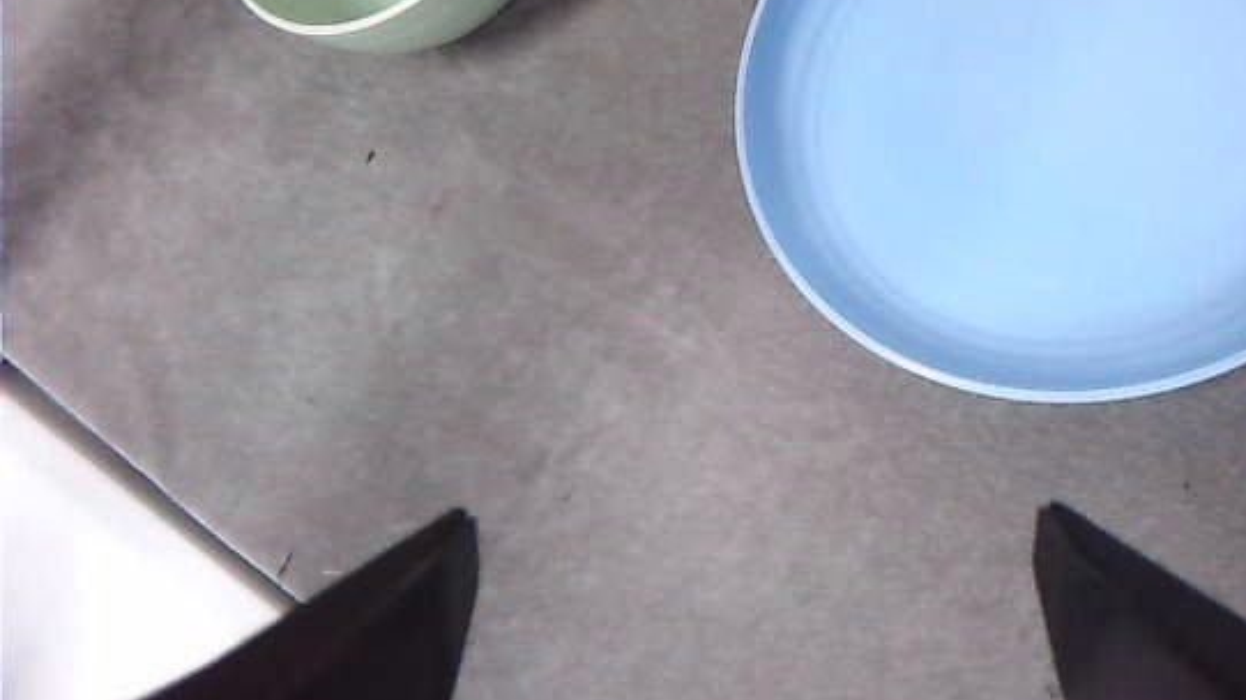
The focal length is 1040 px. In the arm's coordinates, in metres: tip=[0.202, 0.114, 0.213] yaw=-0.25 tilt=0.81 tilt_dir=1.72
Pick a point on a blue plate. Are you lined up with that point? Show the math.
Blue plate: pixel (1097, 86)
Spot straight below the gripper: (1013, 624)
Gap right in the image: about 0.039 m
Gap up in the image: about 0.159 m
Image right, in the arm's axes = (cos(yaw), sin(yaw)) = (cos(-0.25), sin(-0.25)) = (0.969, -0.247)
Image up, in the arm's axes = (-sin(yaw), cos(yaw)) = (0.247, 0.969)
Move = gap right * image right + gap up * image up = 0.039 * (0.969, -0.247) + 0.159 * (0.247, 0.969) = (0.077, 0.144) m
Target = tip + move = (0.202, 0.114) + (0.077, 0.144) = (0.279, 0.258) m
Length of the move = sqrt(0.077^2 + 0.144^2) = 0.163 m
Lined up (within 0.02 m)? 0.163 >= 0.02, so no
